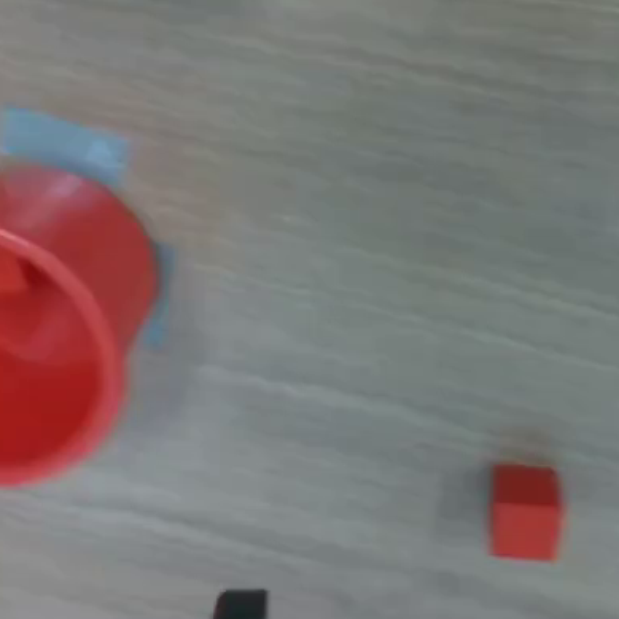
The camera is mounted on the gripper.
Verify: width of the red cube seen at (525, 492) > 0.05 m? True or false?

False

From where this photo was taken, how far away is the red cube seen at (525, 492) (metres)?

About 0.369 m.

